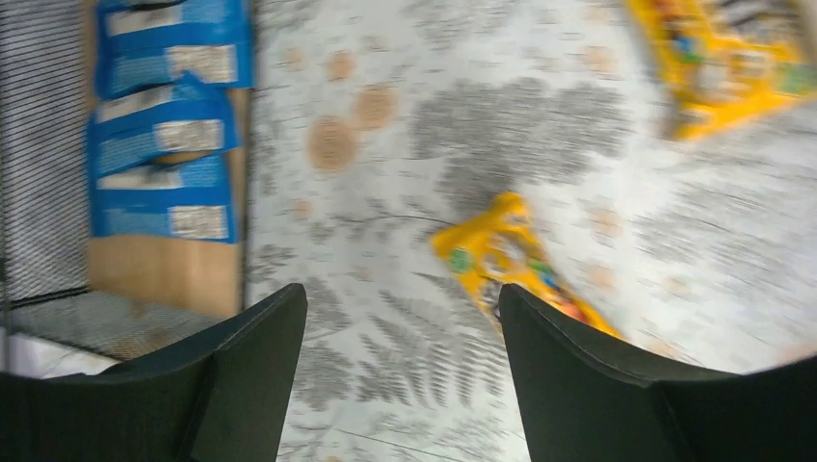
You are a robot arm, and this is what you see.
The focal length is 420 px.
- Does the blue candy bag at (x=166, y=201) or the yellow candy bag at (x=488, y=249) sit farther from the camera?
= blue candy bag
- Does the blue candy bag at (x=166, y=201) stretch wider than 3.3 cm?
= yes
